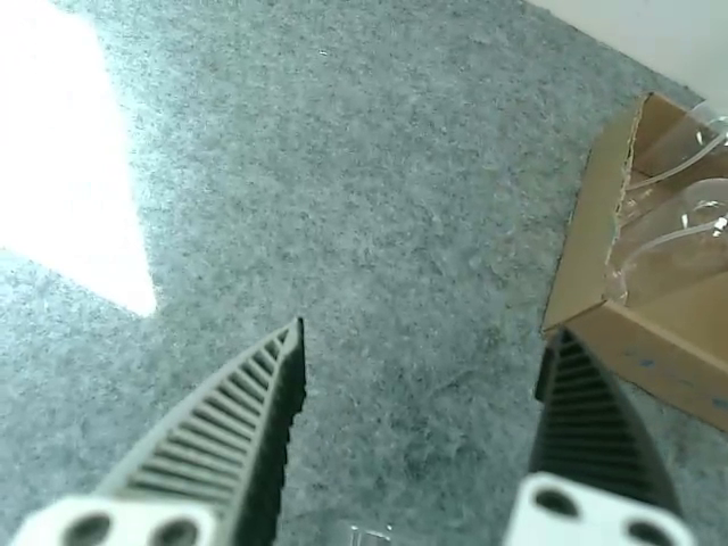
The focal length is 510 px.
Measured from the camera, the surface at (x=67, y=424) is 203 millimeters away.
In this image, the depth of the surface at (x=539, y=302) is roughly 265 millimeters.
Seen from the camera, the surface at (x=22, y=79) lies at a depth of 252 millimeters.
When the surface at (x=383, y=184) and the surface at (x=453, y=454) are compared by distance to the camera, the closer is the surface at (x=453, y=454).
The estimated depth of the surface at (x=35, y=284) from the camera is 219 millimeters.
